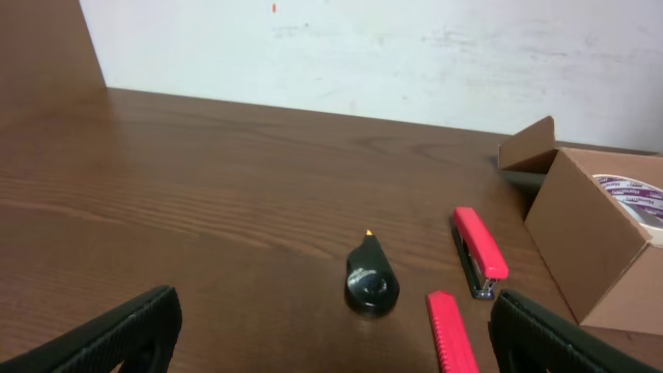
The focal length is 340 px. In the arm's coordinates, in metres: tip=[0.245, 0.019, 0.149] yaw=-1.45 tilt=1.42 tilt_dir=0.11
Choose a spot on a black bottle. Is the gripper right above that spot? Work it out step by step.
Black bottle: pixel (371, 283)
Where the gripper would land: below the picture
Offset right in the picture ≈ 0.041 m
Offset up in the picture ≈ 0.125 m
Picture right, in the arm's axes = (cos(yaw), sin(yaw)) = (cos(-1.45), sin(-1.45)) = (0.121, -0.993)
Picture up, in the arm's axes = (-sin(yaw), cos(yaw)) = (0.993, 0.121)
Move = offset right × picture right + offset up × picture up = 0.041 × (0.121, -0.993) + 0.125 × (0.993, 0.121) = (0.129, -0.026) m
Goal = tip + move = (0.245, 0.019) + (0.129, -0.026) = (0.374, -0.007) m
Distance to move = √(0.129² + (-0.026)²) = 0.132 m
Lined up (within 0.02 m)? 0.132 ≥ 0.02, so no
